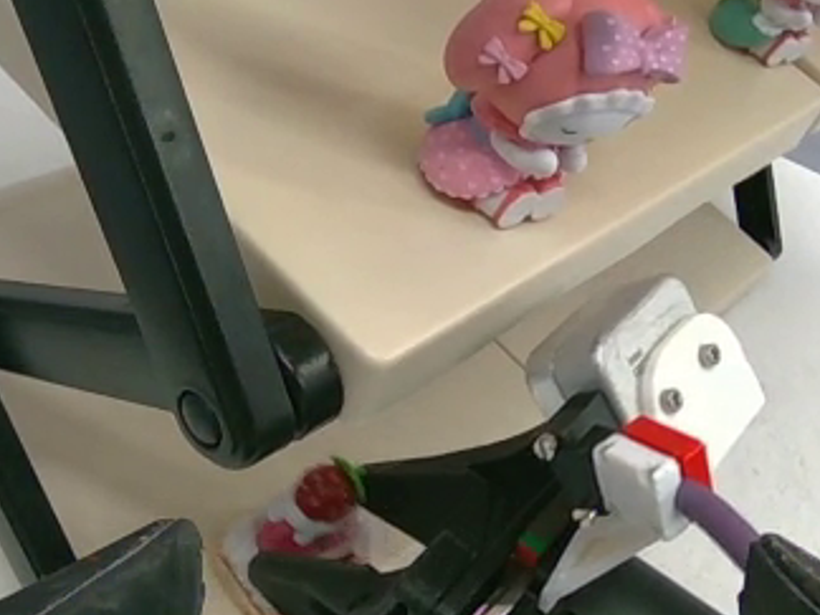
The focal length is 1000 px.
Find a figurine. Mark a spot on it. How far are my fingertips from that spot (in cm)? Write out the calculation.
Where the fingertips would meet: pixel (467, 550), depth ~ 14.9 cm
Figurine: pixel (560, 56), depth ~ 19.7 cm
Forward = object depth - fingertip depth = 19.7 - 14.9 = 4.8 cm
Right of the fingertips ~ 1.7 cm
Down from the fingertips ~ -9.2 cm
Straight-line distance = sqrt(forward**2 + right**2 + down**2) = sqrt(4.8**2 + 1.7**2 + (-9.2)**2) = 10.5 cm
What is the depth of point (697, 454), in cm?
20.0
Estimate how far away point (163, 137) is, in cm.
16.8
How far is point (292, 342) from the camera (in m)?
0.197
